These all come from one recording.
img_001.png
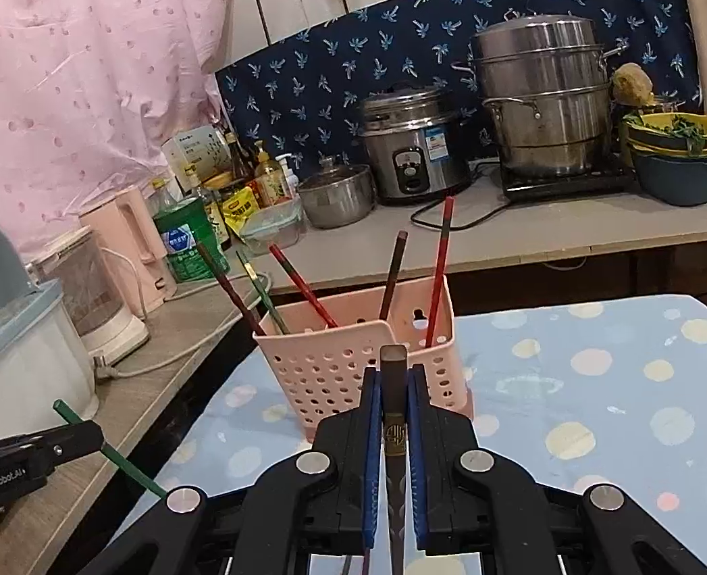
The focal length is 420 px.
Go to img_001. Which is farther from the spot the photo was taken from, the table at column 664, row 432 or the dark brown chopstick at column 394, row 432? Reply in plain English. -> The table is further.
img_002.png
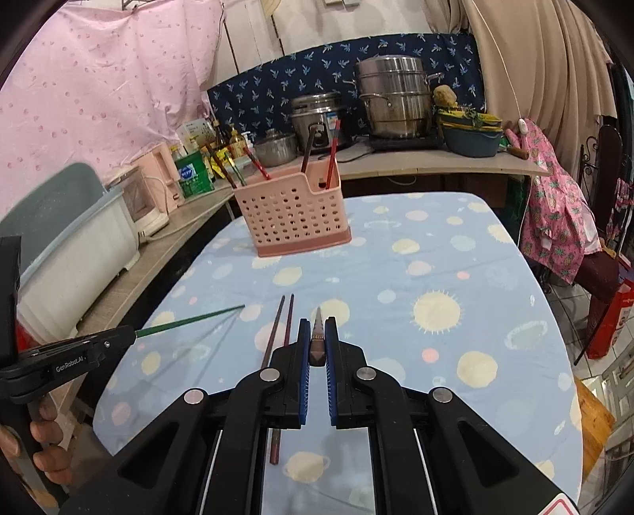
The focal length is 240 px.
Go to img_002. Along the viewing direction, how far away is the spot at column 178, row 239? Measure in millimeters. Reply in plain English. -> 517 millimeters from the camera.
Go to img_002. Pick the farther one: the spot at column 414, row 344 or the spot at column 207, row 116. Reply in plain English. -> The spot at column 207, row 116 lies farther out.
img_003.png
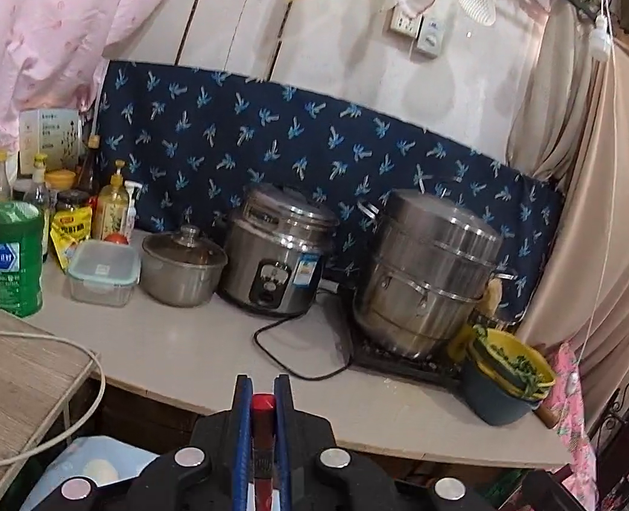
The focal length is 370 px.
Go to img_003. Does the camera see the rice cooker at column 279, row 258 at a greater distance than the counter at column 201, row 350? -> yes
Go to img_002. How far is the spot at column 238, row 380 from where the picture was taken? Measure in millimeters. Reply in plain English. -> Depth: 268 millimeters.
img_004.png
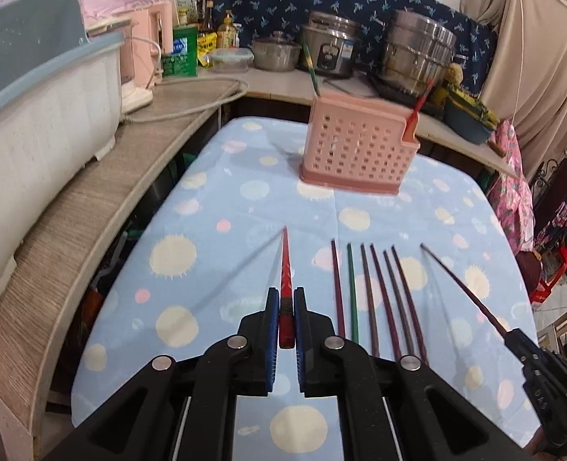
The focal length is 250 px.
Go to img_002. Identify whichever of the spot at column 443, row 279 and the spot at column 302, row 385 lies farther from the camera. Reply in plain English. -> the spot at column 443, row 279
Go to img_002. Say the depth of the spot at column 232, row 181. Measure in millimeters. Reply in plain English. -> Somewhere near 402 millimeters.
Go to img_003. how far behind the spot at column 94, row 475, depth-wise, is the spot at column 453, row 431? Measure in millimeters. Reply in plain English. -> The spot at column 453, row 431 sits 301 millimeters further back.
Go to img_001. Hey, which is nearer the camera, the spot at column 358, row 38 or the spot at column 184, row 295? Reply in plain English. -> The closer one is the spot at column 184, row 295.
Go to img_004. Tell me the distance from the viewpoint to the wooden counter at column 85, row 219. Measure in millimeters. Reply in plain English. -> Looks like 222 millimeters.
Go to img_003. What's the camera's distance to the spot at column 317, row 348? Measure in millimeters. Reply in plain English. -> That's 778 millimeters.
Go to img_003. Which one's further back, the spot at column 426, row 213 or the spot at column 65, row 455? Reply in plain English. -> The more distant is the spot at column 426, row 213.
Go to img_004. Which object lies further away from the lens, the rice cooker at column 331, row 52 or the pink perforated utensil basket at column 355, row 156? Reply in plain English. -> Probably the rice cooker.
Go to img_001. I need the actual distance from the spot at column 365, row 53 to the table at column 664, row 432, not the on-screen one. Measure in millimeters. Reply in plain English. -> Approximately 1135 millimeters.
